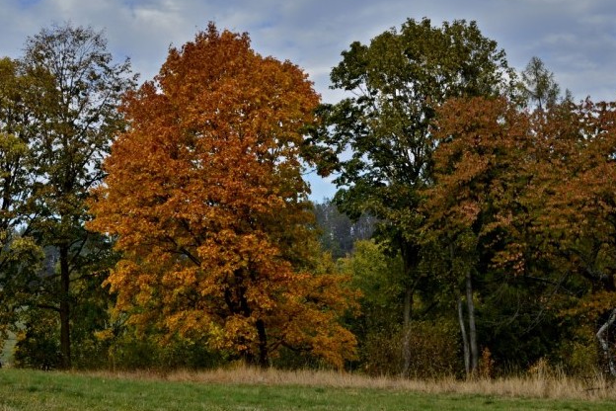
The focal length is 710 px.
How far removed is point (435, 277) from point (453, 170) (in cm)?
469

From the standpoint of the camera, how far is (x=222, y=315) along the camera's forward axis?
1024 inches

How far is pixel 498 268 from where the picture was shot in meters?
26.8

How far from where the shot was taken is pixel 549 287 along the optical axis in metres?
27.0

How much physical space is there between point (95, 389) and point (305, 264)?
12.9 metres

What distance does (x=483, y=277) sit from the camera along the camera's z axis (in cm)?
2970

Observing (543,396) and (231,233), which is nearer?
(543,396)

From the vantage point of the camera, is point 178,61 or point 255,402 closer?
point 255,402

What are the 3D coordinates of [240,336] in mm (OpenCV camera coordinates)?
(-2423, 4644, 25340)

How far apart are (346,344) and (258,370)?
15.2 feet

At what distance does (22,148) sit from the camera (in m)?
28.3

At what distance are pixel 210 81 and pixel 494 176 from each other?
1092 cm

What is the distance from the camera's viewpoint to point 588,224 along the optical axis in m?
23.0

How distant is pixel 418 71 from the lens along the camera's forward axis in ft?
94.6

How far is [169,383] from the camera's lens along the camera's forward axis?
1982 centimetres

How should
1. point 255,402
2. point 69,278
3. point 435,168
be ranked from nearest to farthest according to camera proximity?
point 255,402, point 435,168, point 69,278

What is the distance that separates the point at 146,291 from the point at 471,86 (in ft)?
50.6

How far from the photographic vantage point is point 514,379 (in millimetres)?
20555

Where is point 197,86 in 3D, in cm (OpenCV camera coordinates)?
(-400, -432, 2527)

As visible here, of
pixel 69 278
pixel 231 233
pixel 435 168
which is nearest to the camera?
pixel 231 233

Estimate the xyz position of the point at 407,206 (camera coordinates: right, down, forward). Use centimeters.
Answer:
(394, 4, 2846)

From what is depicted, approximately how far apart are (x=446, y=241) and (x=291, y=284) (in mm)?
7180

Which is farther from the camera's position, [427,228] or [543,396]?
[427,228]
